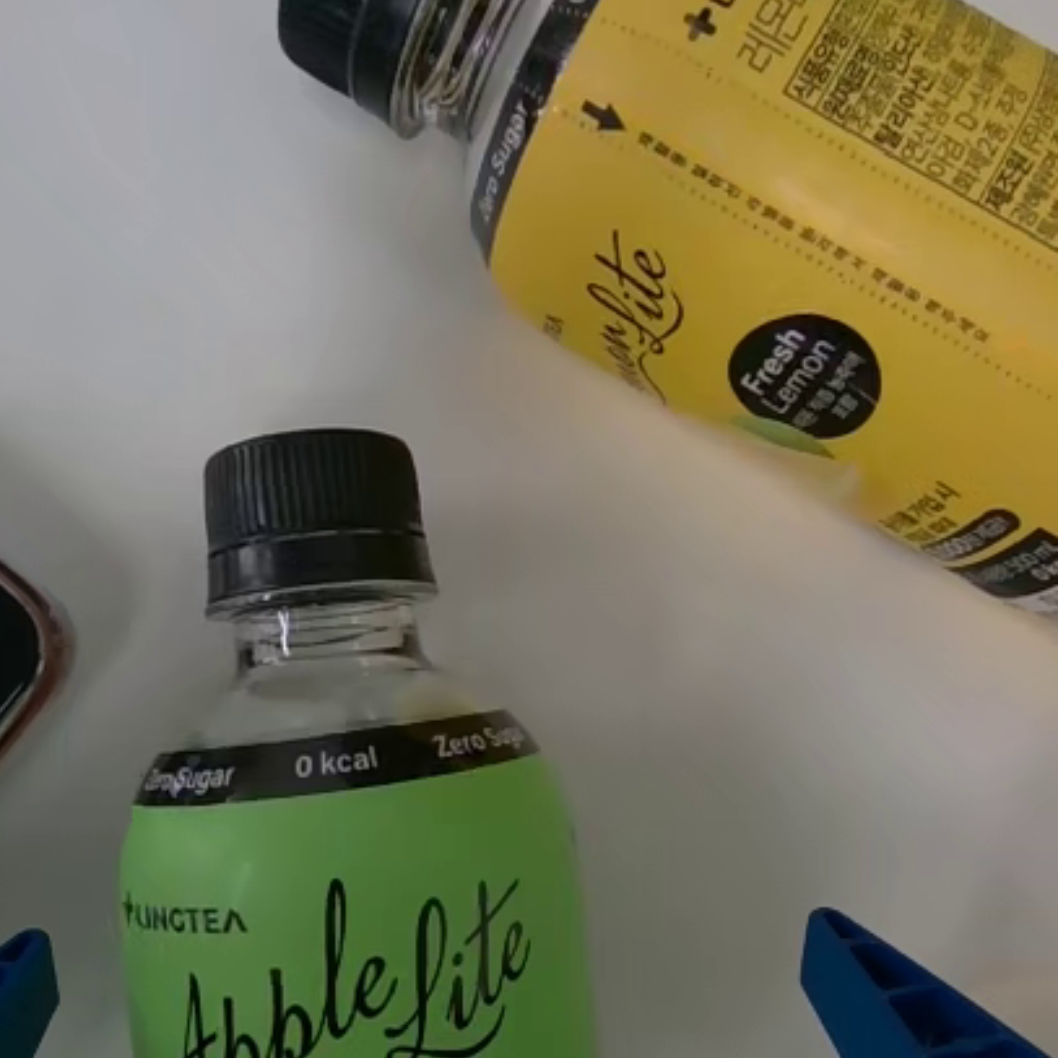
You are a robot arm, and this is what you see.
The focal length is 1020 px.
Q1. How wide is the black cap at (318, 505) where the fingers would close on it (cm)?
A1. Approx. 2.0 centimetres.

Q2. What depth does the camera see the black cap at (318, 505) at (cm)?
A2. Approx. 13.1 centimetres.

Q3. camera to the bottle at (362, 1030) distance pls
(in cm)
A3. Approx. 11.2 centimetres.

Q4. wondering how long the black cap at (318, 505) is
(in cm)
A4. Approx. 2.9 centimetres.

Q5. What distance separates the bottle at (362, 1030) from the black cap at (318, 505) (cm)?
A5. Approx. 6.4 centimetres.

